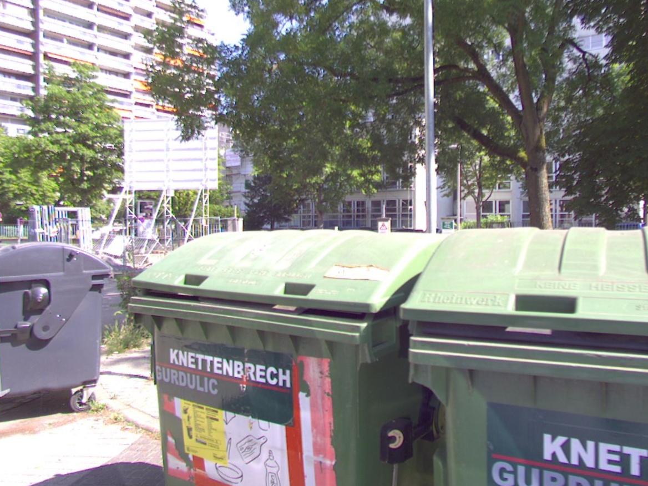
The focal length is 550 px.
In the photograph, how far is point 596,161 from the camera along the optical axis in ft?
50.1

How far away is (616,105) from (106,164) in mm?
29340

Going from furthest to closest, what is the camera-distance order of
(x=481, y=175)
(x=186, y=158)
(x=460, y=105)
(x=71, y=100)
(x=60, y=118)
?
(x=481, y=175)
(x=60, y=118)
(x=71, y=100)
(x=186, y=158)
(x=460, y=105)

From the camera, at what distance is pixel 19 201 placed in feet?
176

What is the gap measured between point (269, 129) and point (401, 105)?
13.3ft

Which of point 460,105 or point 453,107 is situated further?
point 453,107

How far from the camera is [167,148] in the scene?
2807 centimetres

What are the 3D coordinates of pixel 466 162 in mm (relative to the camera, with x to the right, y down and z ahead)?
(5330, -2902, 20237)

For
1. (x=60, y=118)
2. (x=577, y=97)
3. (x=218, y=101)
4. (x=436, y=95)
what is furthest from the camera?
(x=60, y=118)

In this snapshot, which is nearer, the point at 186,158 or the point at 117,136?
the point at 186,158

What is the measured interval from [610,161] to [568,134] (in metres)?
3.58

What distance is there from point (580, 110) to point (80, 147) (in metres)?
26.3

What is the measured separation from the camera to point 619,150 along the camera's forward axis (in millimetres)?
13882

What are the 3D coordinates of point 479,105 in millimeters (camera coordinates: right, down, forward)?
(4057, -3474, 14066)

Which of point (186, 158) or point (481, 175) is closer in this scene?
point (186, 158)

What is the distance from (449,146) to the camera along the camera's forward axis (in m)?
20.0

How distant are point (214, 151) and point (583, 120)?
1733 centimetres

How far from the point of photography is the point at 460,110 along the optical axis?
1518cm

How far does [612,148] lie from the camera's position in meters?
14.5

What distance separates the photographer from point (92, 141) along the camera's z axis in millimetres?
32707

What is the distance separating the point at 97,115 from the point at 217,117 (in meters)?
26.6

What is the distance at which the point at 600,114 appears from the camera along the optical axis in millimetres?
18947

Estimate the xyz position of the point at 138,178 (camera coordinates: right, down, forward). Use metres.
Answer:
(-9.30, -3.16, 28.57)
